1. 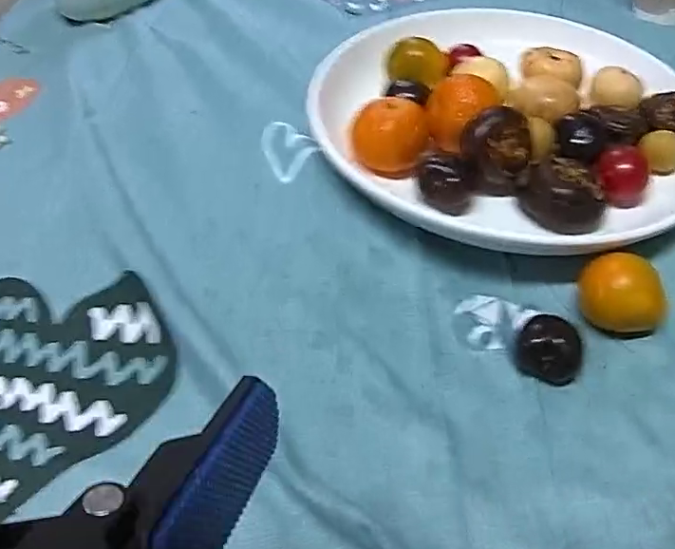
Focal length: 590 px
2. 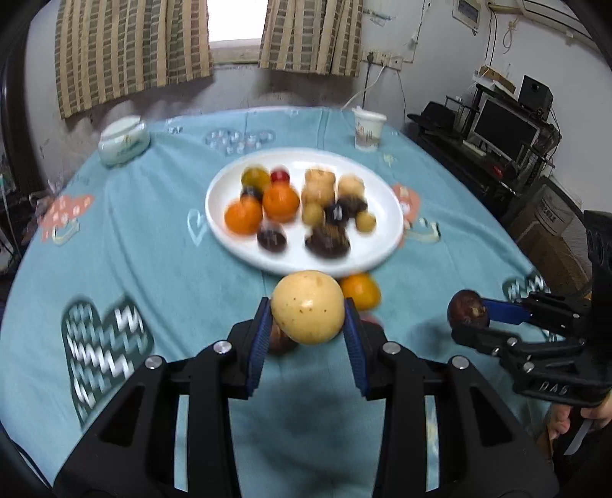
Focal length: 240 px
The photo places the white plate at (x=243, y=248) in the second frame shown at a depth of 21.9 cm.
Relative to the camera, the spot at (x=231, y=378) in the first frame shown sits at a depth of 25.1 cm.
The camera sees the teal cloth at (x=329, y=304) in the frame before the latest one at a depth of 27.5 cm.
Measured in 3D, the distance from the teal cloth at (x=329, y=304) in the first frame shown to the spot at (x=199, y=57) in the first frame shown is 27.5 cm.
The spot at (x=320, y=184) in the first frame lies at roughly 32.8 cm from the camera.
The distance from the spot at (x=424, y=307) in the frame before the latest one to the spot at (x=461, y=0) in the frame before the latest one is 36.1 cm.
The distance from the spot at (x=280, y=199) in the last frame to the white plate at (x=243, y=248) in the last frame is 7.8 cm.
